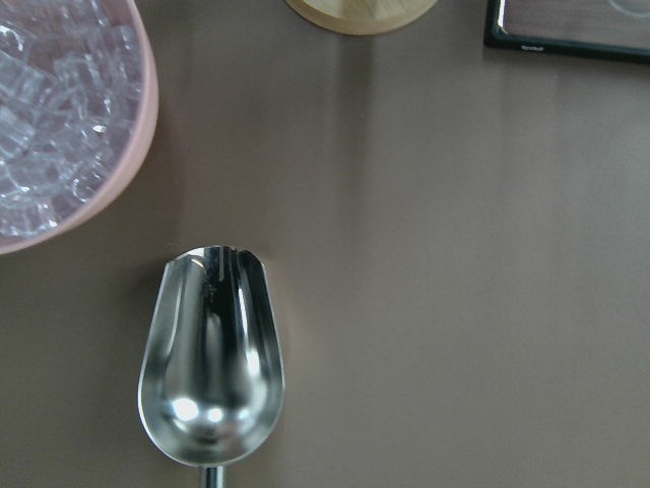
How far from the camera would you say the surface at (471,370) is?
Answer:
about 35.0 cm
Less than 10 cm from the camera: is that where the surface at (450,220) is?
Answer:
no
Say the depth of the surface at (109,162).
Answer:
about 28.7 cm
Compute the depth of the surface at (311,468) in camera coordinates.
Answer:
about 35.0 cm
Compute the depth of the surface at (160,215) in camera coordinates.
Answer:
about 34.9 cm
Looking at this photo, what's the depth of the surface at (226,182)?
Answer:
about 34.8 cm
Could you estimate how far the surface at (35,469) is from the camera?
Answer:
about 35.0 cm
dist the surface at (226,182) to the surface at (450,220)?
Answer:
about 16.8 cm
